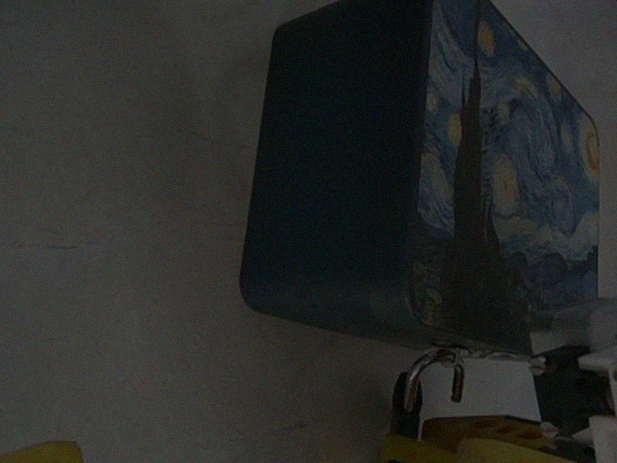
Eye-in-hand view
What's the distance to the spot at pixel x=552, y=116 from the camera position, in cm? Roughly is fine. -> 28
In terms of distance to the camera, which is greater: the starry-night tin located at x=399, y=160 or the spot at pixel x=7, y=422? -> starry-night tin located at x=399, y=160
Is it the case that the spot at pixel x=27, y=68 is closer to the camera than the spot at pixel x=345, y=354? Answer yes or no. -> Yes.
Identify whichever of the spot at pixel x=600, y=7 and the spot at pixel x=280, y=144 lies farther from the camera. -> spot at pixel x=600, y=7
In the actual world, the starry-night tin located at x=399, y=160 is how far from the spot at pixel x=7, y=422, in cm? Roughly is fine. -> 14
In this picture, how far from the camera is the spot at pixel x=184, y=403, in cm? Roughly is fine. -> 21
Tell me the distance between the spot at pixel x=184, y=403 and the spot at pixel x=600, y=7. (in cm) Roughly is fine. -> 60
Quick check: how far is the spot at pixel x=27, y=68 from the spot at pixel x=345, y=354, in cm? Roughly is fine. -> 18
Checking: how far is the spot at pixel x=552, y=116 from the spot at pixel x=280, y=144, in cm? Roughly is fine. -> 13
